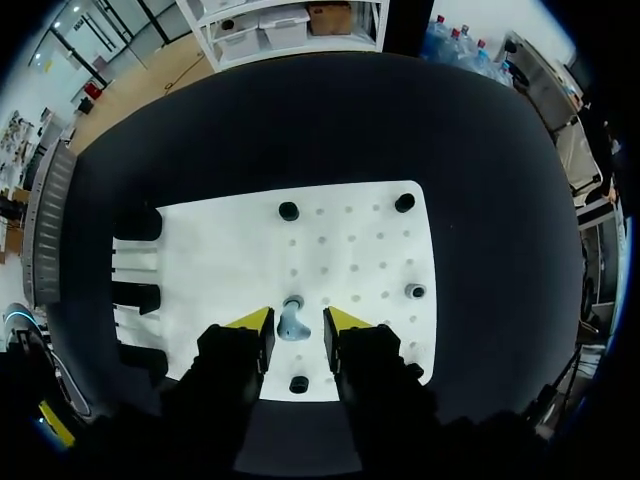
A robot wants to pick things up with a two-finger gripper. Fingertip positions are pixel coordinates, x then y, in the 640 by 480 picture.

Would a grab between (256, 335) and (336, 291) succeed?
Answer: Yes

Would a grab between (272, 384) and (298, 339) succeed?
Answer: No

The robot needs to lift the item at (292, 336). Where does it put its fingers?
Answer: [[270, 328], [320, 301]]

